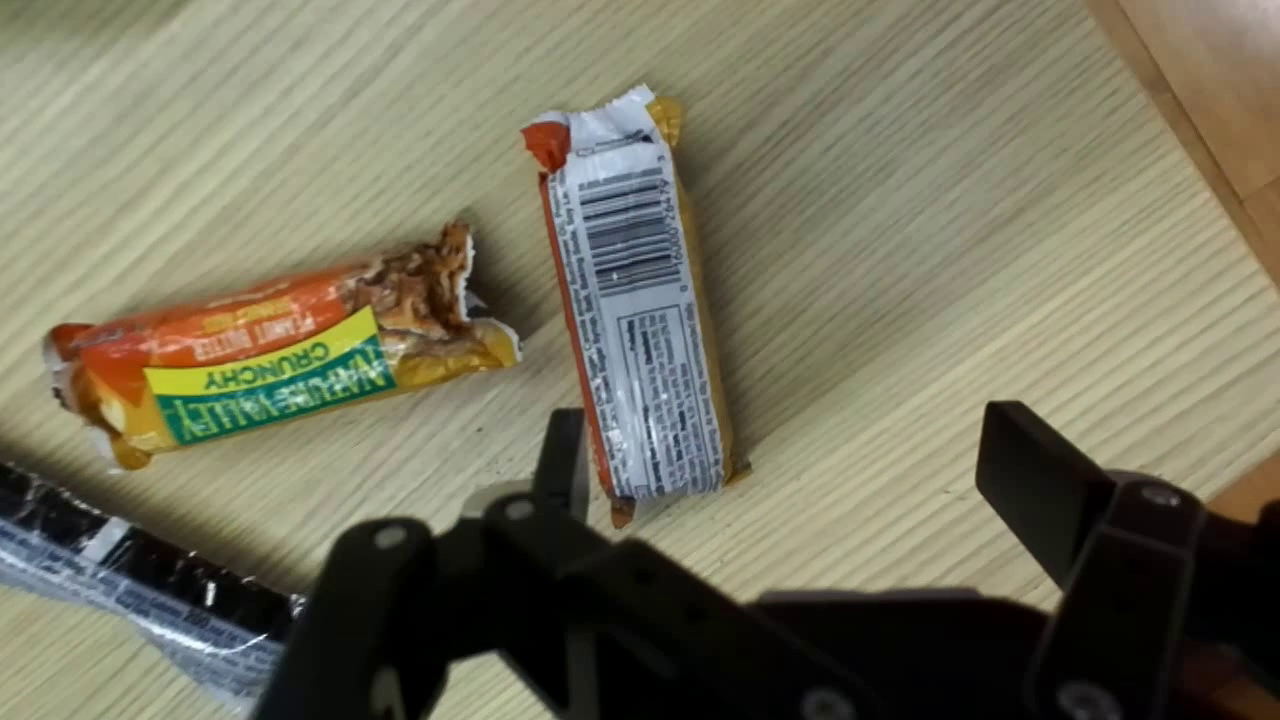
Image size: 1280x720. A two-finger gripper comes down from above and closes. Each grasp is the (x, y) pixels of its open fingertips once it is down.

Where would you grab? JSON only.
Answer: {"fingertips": [[268, 242], [339, 438]]}

